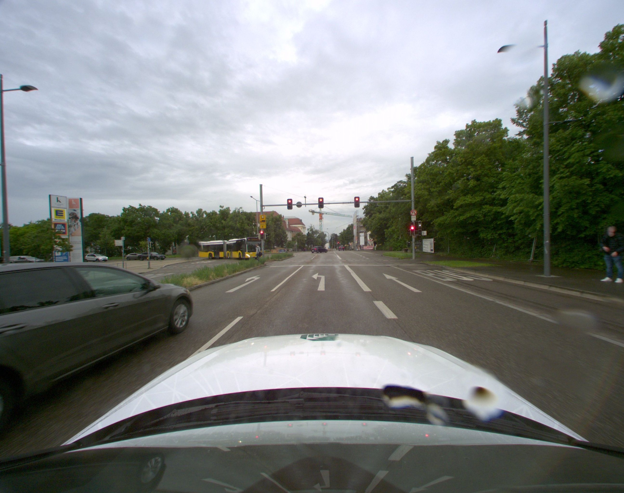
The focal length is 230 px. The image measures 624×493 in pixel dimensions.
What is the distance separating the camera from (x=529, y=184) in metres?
13.1

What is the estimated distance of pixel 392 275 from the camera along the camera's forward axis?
1159 cm

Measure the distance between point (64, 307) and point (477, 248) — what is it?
23983mm

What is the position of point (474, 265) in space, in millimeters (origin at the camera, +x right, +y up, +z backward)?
(9528, -1217, -14073)

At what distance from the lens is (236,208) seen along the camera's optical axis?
6778 centimetres

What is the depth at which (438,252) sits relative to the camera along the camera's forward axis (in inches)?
1120

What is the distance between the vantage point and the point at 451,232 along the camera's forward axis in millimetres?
20397

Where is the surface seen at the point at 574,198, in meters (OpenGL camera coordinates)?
(12.11, 2.17, -10.97)

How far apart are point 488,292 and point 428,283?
2074 millimetres

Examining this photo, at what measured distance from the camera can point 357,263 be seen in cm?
1930

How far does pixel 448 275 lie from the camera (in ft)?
37.1

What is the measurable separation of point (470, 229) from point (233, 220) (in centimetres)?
6000

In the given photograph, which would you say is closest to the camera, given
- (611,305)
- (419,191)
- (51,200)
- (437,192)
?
(611,305)

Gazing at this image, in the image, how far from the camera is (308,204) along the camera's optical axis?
920 inches

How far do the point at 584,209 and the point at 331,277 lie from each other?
12.2 meters

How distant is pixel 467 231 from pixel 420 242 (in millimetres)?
12439

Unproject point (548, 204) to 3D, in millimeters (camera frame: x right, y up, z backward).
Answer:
(10922, 1912, -10980)

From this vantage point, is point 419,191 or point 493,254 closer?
point 493,254

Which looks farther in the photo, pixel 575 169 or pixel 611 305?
pixel 575 169

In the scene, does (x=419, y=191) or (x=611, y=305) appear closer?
(x=611, y=305)

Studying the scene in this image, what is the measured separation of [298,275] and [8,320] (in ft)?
32.3

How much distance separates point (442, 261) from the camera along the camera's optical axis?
18.4 metres

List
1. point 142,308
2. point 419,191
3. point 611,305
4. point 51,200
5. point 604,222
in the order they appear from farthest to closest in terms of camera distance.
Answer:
point 51,200 → point 419,191 → point 604,222 → point 611,305 → point 142,308
